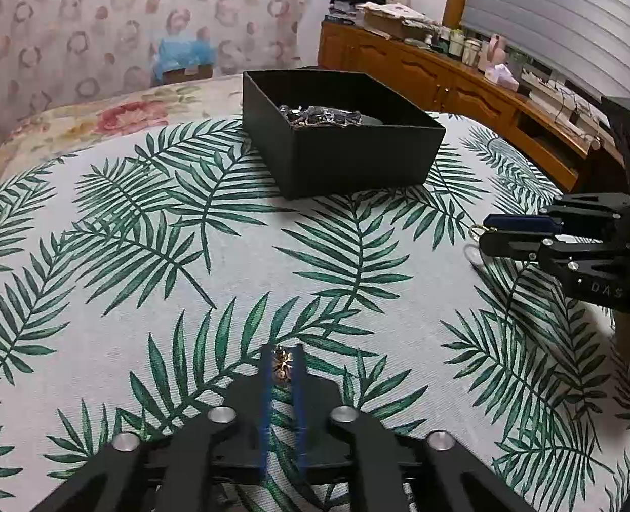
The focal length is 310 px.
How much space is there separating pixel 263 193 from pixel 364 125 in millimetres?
83

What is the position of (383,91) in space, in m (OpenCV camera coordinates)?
(0.069, -0.158, 0.266)

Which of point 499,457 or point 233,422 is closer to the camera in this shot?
point 233,422

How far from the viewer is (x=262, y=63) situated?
1.83 metres

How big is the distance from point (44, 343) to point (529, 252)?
285 mm

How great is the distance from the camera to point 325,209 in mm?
211

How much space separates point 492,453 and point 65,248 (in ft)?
0.91

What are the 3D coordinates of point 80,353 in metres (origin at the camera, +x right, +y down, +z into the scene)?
(-0.115, 0.047, 0.116)

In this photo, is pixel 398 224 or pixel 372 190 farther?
pixel 372 190

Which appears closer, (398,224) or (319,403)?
(319,403)

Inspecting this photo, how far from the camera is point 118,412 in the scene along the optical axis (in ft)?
0.34

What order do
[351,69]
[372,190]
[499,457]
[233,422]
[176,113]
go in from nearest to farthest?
1. [233,422]
2. [499,457]
3. [372,190]
4. [176,113]
5. [351,69]

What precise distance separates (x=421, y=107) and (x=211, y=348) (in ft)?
5.48

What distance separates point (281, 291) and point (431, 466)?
4.61 inches

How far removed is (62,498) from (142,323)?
10.9 centimetres

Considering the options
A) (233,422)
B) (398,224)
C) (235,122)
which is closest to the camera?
(233,422)

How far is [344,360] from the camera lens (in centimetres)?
14.1

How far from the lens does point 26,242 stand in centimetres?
15.2

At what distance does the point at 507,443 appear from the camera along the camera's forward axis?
12.0 centimetres

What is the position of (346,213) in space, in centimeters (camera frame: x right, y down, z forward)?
(2.2, -2.9, 21.1)

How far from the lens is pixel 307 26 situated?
70.71 inches

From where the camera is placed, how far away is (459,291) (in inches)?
7.15

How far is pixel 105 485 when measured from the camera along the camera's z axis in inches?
1.68
